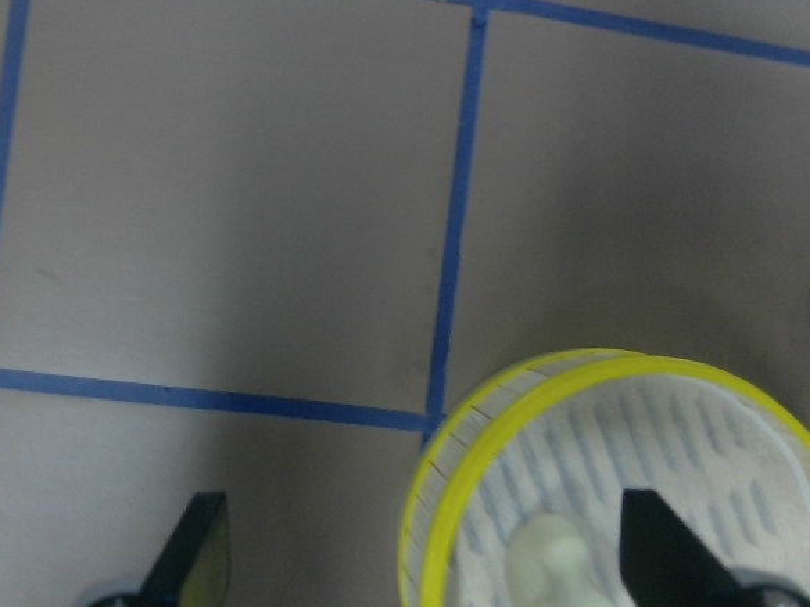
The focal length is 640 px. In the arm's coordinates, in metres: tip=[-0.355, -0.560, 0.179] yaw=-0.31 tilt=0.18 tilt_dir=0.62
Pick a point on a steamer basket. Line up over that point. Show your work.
Steamer basket: pixel (429, 498)
Where the gripper would land: (355, 397)
Error right in the image ~ 0.033 m
Error up in the image ~ -0.043 m
Image right, in the arm's axes = (cos(yaw), sin(yaw)) = (cos(-0.31), sin(-0.31)) = (0.952, -0.305)
Image up, in the arm's axes = (-sin(yaw), cos(yaw)) = (0.305, 0.952)
Move = error right * image right + error up * image up = 0.033 * (0.952, -0.305) + (-0.043) * (0.305, 0.952) = (0.018, -0.051) m
New position = tip + move = (-0.355, -0.560) + (0.018, -0.051) = (-0.337, -0.611) m
Length of the move = sqrt(0.018**2 + (-0.051)**2) = 0.054 m
Lined up before moving (within 0.02 m)? 0.054 >= 0.02, so no
